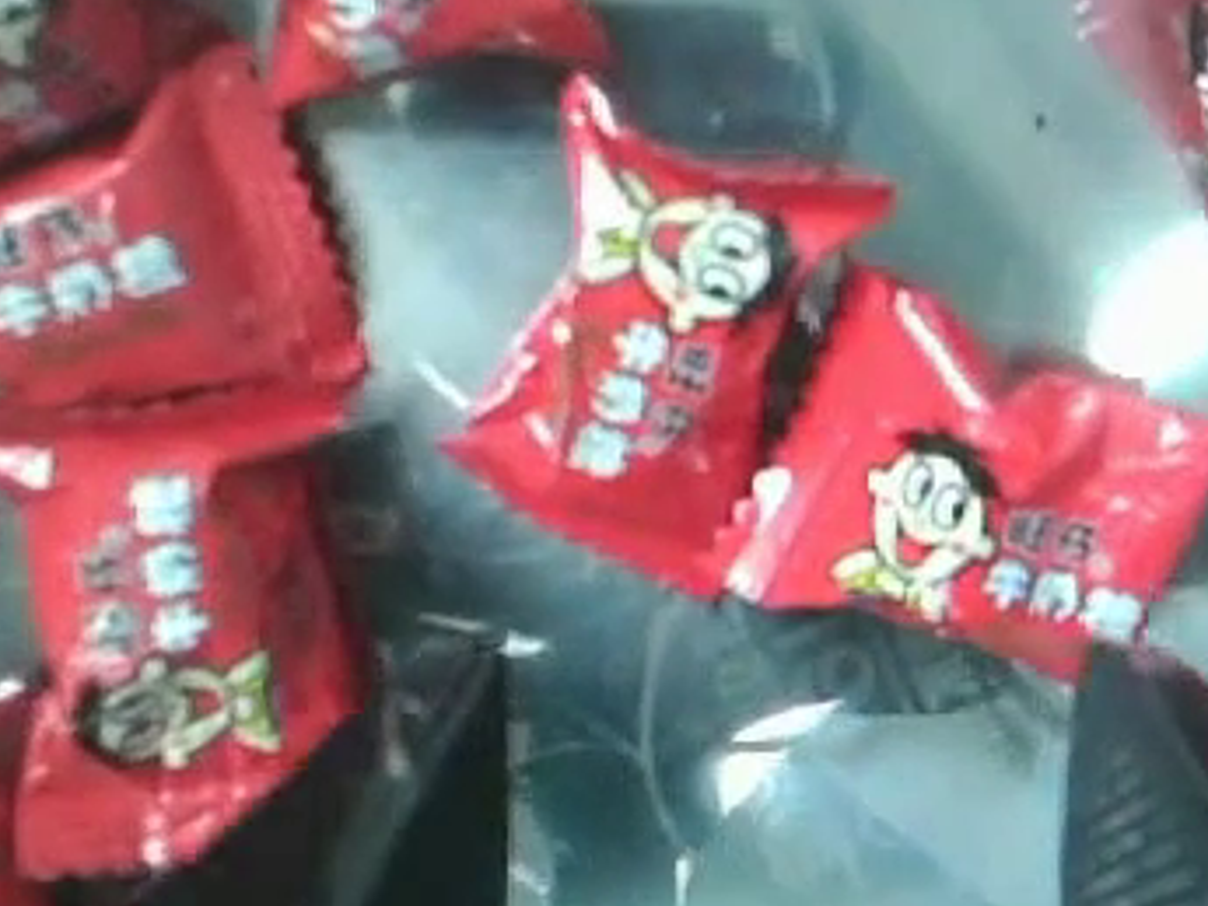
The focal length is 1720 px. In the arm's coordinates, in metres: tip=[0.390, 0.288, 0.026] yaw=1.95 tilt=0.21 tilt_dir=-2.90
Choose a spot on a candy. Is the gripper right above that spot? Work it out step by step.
Candy: at (621, 421)
Where the gripper would land: (786, 622)
Gap right in the image ≈ -0.015 m
Gap up in the image ≈ 0.018 m
Image right, in the arm's axes = (cos(yaw), sin(yaw)) = (cos(1.95), sin(1.95)) = (-0.370, 0.929)
Image up, in the arm's axes = (-sin(yaw), cos(yaw)) = (-0.929, -0.370)
Move = gap right × image right + gap up × image up = -0.015 × (-0.370, 0.929) + 0.018 × (-0.929, -0.370) = (-0.011, -0.021) m
Goal = tip + move = (0.390, 0.288) + (-0.011, -0.021) = (0.379, 0.267) m
Distance to move = √((-0.011)² + (-0.021)²) = 0.024 m
Lined up (within 0.02 m)? 0.024 ≥ 0.02, so no
